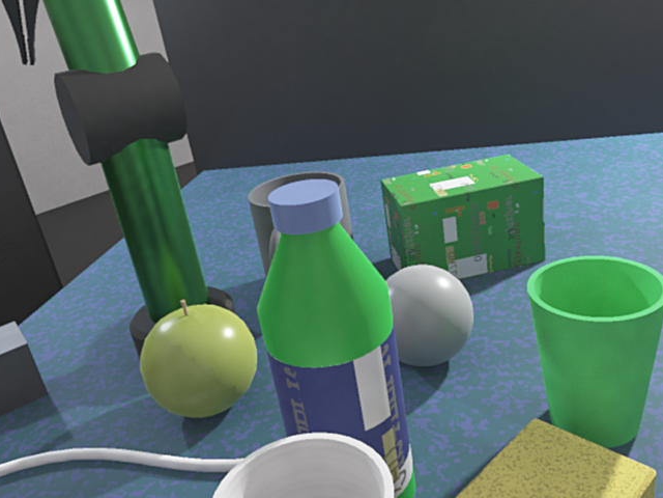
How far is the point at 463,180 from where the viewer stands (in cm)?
52.9

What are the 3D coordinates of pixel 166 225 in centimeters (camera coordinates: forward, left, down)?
(44.2, 11.2, -1.6)

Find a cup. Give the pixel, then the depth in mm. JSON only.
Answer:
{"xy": [598, 351], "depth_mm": 309}

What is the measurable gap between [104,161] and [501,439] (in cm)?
30.0

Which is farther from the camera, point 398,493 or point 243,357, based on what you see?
point 243,357

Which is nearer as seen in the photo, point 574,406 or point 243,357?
point 574,406

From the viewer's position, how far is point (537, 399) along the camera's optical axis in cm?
38.5

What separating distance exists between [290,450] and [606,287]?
20.5 cm

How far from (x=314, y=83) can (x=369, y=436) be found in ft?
2.116

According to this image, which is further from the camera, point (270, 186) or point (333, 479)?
point (270, 186)

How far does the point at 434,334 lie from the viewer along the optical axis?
39.7 cm

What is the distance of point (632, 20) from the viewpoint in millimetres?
743

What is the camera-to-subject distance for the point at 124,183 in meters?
0.425

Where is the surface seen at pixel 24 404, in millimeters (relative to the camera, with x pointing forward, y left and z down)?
(468, 220, 111)

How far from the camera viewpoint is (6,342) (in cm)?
46.3

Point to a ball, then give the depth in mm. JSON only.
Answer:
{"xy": [429, 314], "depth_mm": 395}

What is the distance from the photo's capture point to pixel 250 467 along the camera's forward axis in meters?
0.248

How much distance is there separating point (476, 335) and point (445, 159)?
0.414 meters

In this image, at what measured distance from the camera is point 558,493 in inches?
11.28
